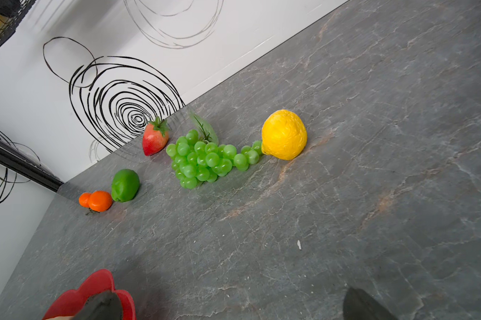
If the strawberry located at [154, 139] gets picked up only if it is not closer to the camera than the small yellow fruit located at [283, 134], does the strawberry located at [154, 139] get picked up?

yes

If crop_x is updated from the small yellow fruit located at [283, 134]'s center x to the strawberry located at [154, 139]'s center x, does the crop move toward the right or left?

left

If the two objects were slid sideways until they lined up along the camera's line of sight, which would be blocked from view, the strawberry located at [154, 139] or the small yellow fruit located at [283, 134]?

the strawberry

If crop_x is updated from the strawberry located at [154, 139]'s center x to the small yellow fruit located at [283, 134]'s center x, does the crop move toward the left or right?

right

